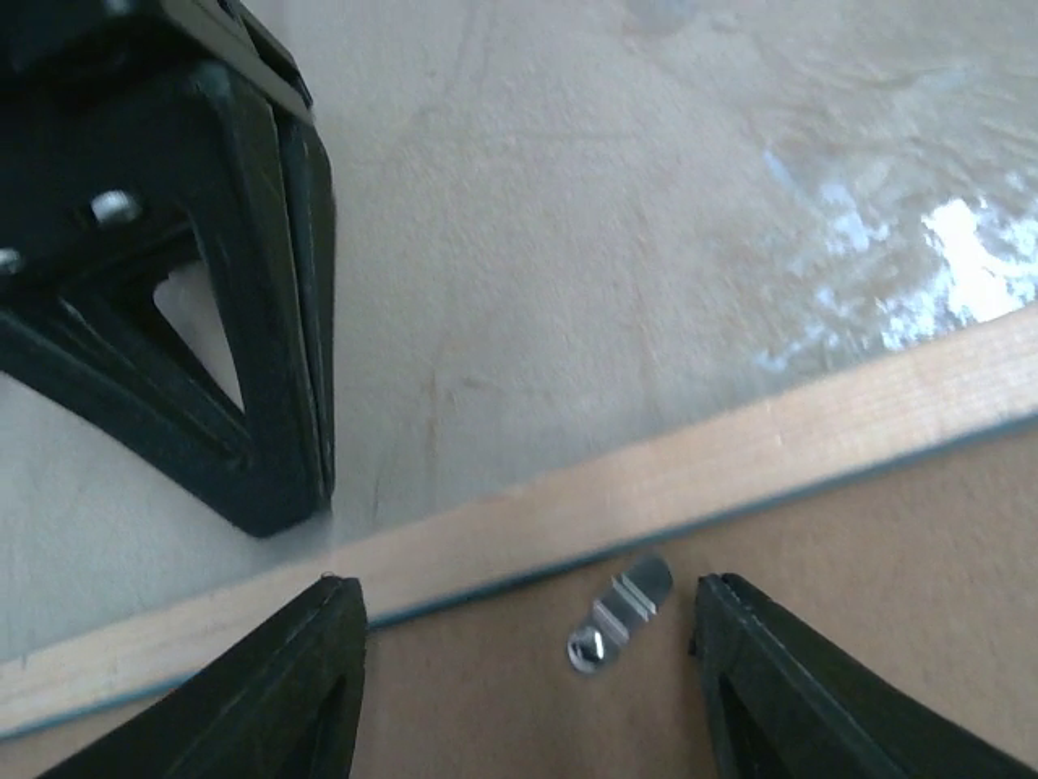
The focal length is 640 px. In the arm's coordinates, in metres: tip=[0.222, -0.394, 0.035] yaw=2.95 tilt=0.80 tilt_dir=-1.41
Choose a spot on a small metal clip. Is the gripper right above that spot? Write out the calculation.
Small metal clip: at (618, 614)
Spot straight below the gripper: (560, 611)
Offset right in the image ≈ 0.010 m
Offset up in the image ≈ 0.000 m
Image right, in the arm's axes = (cos(yaw), sin(yaw)) = (cos(2.95), sin(2.95)) = (-0.982, 0.190)
Image up, in the arm's axes = (-sin(yaw), cos(yaw)) = (-0.190, -0.982)
Move = offset right × image right + offset up × image up = 0.010 × (-0.982, 0.190) + 0.000 × (-0.190, -0.982) = (-0.010, 0.002) m
Goal = tip + move = (0.222, -0.394) + (-0.010, 0.002) = (0.212, -0.392) m
Distance to move = √((-0.010)² + 0.002²) = 0.010 m
Lined up (within 0.02 m)? 0.010 < 0.02, so yes
